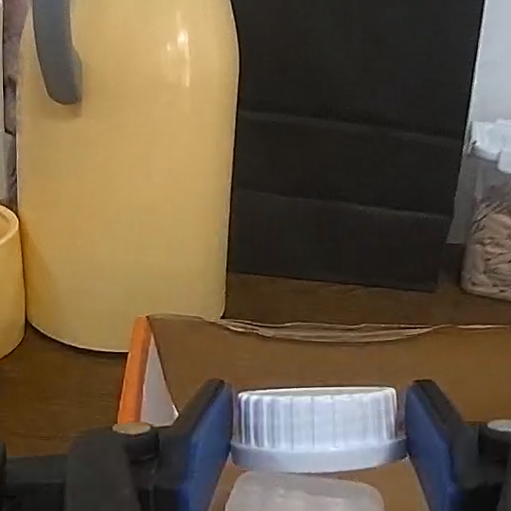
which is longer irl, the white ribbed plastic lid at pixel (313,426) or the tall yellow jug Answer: tall yellow jug
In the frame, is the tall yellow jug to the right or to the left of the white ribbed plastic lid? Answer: left
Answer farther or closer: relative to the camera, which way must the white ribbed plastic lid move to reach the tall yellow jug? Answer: farther
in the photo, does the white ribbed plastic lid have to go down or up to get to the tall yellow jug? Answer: up
